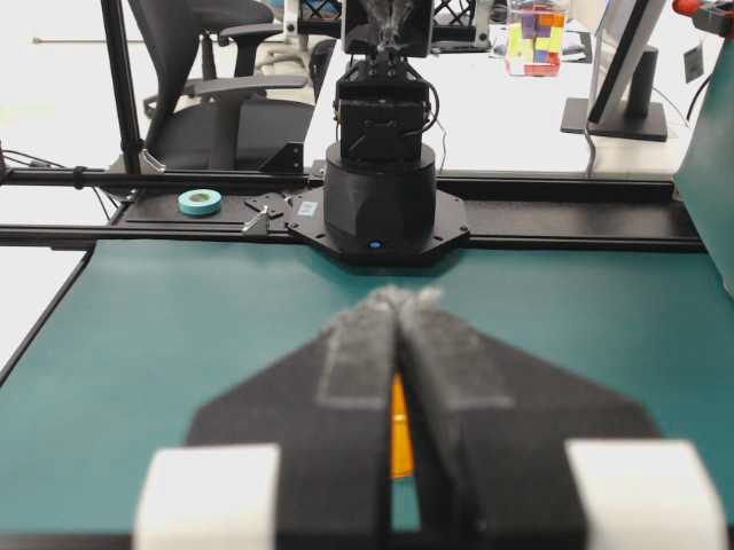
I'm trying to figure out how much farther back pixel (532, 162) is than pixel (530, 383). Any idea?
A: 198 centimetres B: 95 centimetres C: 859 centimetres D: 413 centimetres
B
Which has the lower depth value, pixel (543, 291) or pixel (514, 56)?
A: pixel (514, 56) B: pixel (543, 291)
B
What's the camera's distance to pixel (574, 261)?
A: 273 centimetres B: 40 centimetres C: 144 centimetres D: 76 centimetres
D
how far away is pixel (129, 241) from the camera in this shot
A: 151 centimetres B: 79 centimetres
B
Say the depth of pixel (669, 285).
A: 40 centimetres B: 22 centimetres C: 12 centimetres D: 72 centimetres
D
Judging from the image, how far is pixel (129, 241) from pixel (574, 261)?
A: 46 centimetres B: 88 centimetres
A
